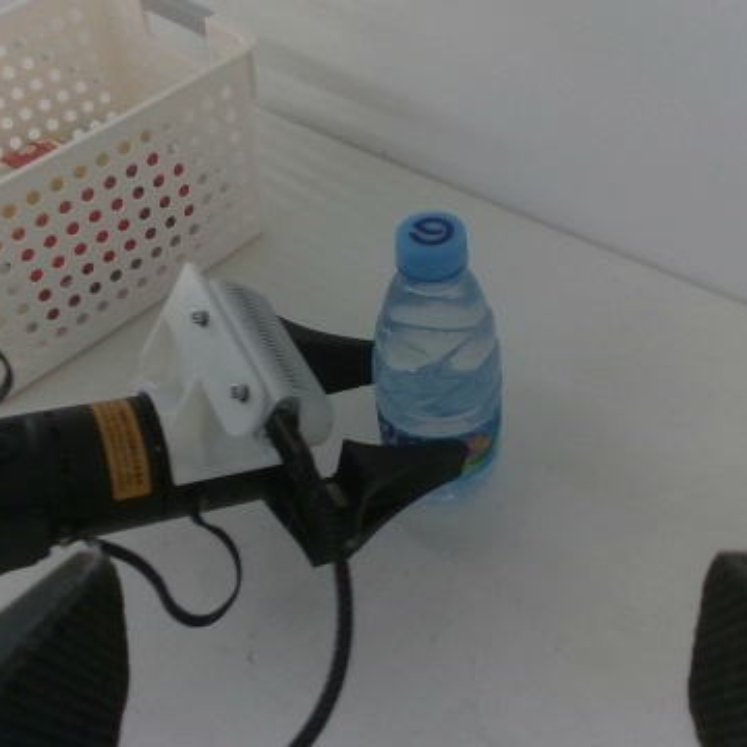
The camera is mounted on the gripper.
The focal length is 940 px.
Operator: How far does the bottle at (434, 341) sit from the gripper fingertips? No need to be exact.
Robot: 30 centimeters
